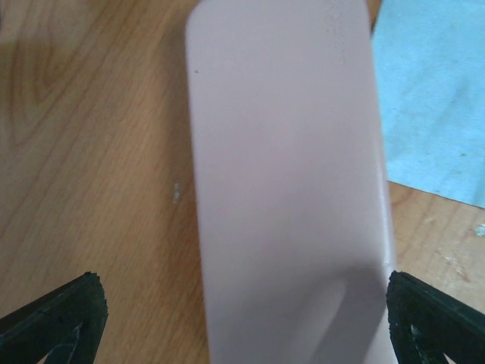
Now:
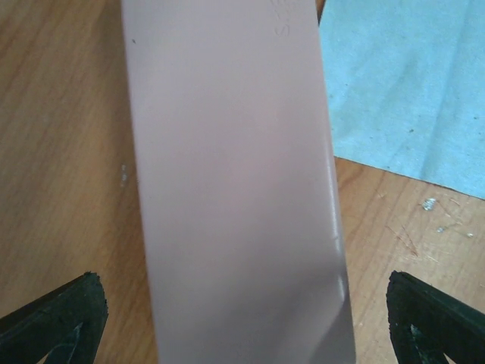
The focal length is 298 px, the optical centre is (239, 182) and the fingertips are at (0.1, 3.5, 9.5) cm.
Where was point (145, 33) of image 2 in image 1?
[207, 64]
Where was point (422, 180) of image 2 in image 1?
[474, 205]
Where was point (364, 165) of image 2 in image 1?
[412, 189]
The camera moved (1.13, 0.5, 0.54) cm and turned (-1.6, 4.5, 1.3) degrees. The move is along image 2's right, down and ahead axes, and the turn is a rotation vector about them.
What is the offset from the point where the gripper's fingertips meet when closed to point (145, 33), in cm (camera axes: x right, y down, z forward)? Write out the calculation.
In image 1: (207, 64)
Lens distortion: small
With the camera's turn undone = (207, 64) rotated by (1.6, -4.5, -1.3) degrees = (180, 54)
Parallax in x = 180 - 145 = 35 px
Pixels from centre = 180 - 239 = -59 px
Depth = (focal length · move right - pixels from centre · move ahead) / parallax = (298 · 1.13 - (-59) · 0.54) / 35 = (336.74 - (-31.86)) / 35 = 368.6 / 35 = 10.5 cm
Right of the camera = (x - centre x) · depth / focal length = (145 - 239) · 10.5 / 298 = -3.3 cm
Down from the camera = (y - centre y) · depth / focal length = (33 - 182) · 10.5 / 298 = -5.2 cm
From the fingertips = (right, down, depth) - fingertips = (-3.3, -5.2, 10.5) - (0.1, 3.5, 9.5) = (-3.4, -8.7, 1.0) cm
Would the fingertips close on that exact spot? no
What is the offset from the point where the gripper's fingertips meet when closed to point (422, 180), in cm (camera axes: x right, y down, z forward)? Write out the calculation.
In image 1: (474, 205)
Lens distortion: small, but there's too little parallax to triangulate reliably
Depth ≈ 13.0 cm
Right of the camera = (x - centre x) · depth / focal length = (422 - 239) · 13.0 / 298 = 8.0 cm
Down from the camera = (y - centre y) · depth / focal length = (180 - 182) · 13.0 / 298 = -0.1 cm
From the fingertips = (right, down, depth) - fingertips = (8.0, -0.1, 13.0) - (0.1, 3.5, 9.5) = (7.9, -3.6, 3.5) cm
Would the fingertips close on that exact spot? no
